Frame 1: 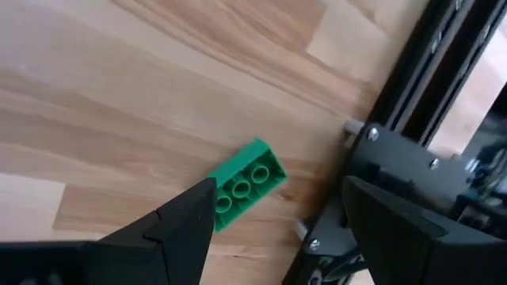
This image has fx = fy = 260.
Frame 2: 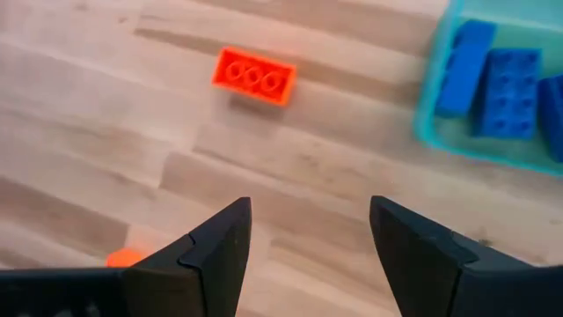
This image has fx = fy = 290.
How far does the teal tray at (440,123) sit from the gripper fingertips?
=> around 18.2 centimeters
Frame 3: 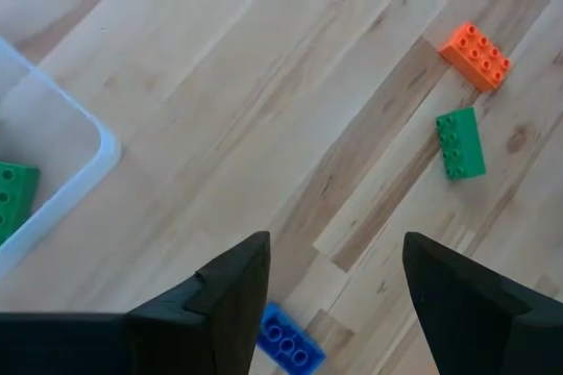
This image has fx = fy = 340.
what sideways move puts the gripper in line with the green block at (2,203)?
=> 23.1 centimeters left
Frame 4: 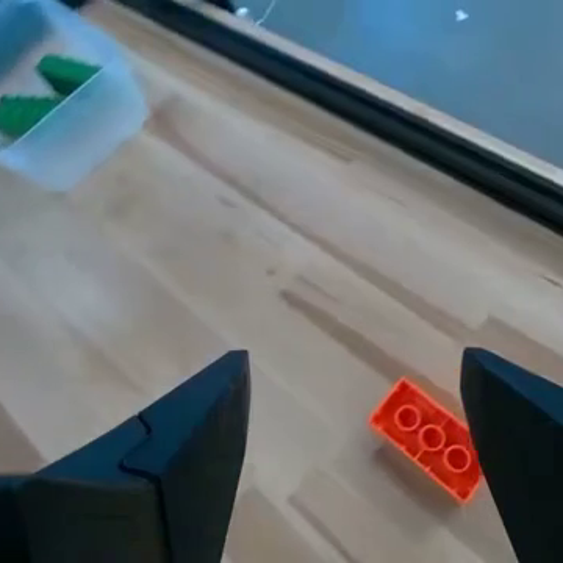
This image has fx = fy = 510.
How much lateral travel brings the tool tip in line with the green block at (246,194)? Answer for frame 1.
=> 1.9 centimeters left
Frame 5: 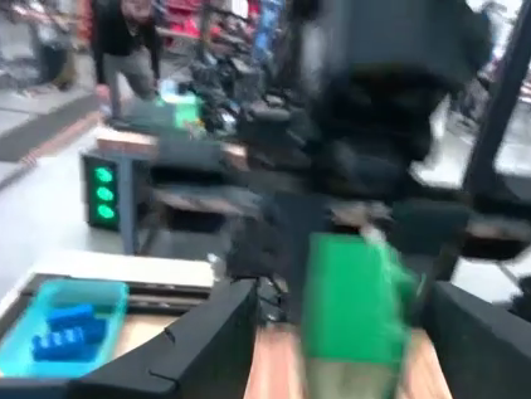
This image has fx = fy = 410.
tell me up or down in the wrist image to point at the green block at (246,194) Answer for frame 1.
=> down
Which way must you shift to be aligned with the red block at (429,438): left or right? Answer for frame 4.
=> right
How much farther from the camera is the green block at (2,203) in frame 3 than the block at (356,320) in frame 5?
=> 14.3 centimeters
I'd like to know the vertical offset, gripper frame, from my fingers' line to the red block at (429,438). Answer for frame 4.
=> 12.0 centimeters down
